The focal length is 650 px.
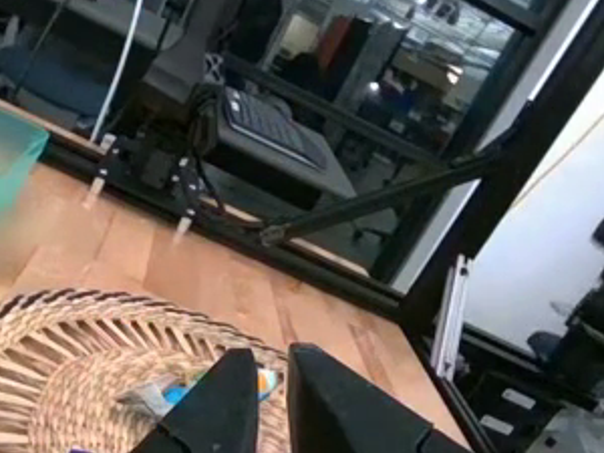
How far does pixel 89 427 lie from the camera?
332mm

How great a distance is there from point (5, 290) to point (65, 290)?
0.042 metres

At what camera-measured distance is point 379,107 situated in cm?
291.6

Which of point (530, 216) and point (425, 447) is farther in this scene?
point (530, 216)

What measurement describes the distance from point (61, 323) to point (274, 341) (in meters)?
0.227

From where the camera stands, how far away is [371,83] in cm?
289.0

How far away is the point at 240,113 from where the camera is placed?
3.812ft

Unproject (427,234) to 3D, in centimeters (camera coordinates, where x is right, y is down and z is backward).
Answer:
(15.8, 1.2, -88.5)

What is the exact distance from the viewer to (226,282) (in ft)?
2.144

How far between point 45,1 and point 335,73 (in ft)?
6.626

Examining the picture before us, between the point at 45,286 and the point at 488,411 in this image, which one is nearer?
the point at 45,286

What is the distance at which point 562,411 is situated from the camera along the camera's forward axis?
2.934 ft

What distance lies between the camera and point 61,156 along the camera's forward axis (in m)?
0.714

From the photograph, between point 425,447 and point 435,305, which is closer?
point 425,447

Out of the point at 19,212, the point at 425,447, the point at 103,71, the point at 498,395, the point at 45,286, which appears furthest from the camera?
the point at 103,71

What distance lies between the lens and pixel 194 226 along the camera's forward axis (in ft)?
2.469

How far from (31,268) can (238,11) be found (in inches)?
14.83

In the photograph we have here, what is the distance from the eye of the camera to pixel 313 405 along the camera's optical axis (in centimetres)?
8.4

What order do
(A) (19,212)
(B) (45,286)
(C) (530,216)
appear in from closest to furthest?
1. (B) (45,286)
2. (A) (19,212)
3. (C) (530,216)

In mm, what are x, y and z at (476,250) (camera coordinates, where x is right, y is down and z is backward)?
(198, 30, -801)

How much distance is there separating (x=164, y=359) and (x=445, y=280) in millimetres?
456

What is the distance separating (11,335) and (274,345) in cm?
26.2

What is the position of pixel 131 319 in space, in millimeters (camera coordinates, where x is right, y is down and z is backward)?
(-124, 67, -459)
